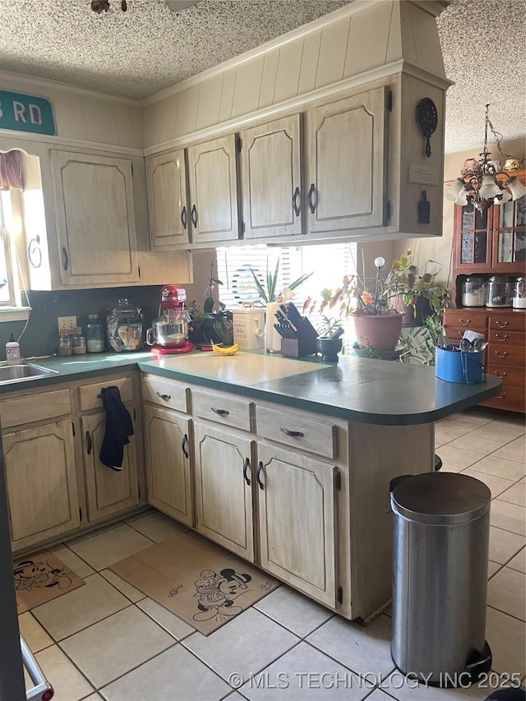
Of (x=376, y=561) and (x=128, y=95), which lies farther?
(x=128, y=95)

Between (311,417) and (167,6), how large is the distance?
1736 millimetres

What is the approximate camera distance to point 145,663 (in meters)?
1.93

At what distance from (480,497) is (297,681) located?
0.89 m

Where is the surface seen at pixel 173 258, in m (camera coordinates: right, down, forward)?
(-0.59, -0.61, 3.51)

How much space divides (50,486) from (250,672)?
54.1 inches

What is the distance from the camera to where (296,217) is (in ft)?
8.38

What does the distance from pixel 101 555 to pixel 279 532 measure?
100 centimetres

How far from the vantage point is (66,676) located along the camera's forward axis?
1879 millimetres

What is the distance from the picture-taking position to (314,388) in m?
2.22

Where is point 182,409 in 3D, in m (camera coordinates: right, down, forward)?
(-0.40, 0.30, 2.69)

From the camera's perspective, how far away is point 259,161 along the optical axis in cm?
270

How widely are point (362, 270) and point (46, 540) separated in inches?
154

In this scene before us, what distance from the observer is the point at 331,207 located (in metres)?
2.41

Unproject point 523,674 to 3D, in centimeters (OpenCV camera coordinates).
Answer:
(90, 112, 184)

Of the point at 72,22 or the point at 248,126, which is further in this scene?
the point at 248,126

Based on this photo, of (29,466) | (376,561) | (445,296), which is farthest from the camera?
(445,296)

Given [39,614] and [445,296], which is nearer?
[39,614]

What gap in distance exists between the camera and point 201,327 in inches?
137

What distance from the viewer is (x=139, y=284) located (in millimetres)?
3381

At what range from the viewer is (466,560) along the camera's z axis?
70.1 inches

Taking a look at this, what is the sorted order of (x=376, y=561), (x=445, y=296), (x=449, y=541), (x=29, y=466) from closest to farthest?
1. (x=449, y=541)
2. (x=376, y=561)
3. (x=29, y=466)
4. (x=445, y=296)

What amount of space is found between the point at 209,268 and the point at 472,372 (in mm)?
2149
